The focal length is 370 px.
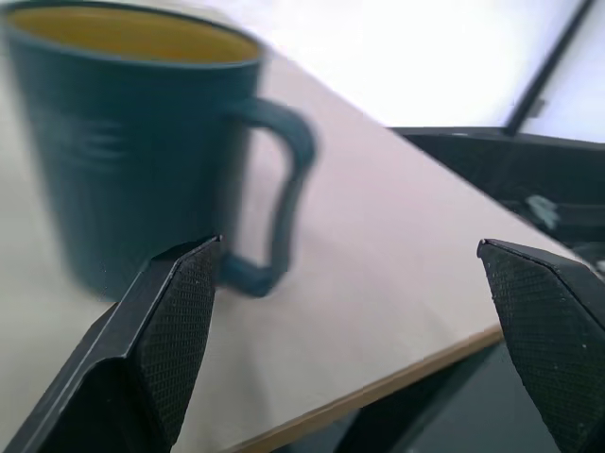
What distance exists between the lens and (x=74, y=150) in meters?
0.110

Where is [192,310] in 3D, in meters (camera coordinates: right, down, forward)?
(-0.022, 0.018, 0.078)

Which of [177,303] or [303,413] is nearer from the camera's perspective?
[177,303]

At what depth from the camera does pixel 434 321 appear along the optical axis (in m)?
0.184

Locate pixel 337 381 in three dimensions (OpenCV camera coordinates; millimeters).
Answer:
(16, 61, 144)

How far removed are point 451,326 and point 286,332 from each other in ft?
0.282

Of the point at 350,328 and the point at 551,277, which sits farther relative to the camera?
the point at 350,328

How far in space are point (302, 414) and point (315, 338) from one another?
0.034 metres

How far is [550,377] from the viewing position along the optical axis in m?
0.071

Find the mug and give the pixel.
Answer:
[132, 142]

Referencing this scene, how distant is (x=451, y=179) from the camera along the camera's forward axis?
1.100ft

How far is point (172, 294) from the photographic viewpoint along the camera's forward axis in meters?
0.069

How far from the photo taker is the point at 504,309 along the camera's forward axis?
8.9 cm

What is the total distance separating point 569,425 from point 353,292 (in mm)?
121

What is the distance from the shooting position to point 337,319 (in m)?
0.170

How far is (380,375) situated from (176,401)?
0.344 feet

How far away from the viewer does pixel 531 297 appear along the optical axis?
78 millimetres

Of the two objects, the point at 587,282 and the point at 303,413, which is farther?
the point at 303,413
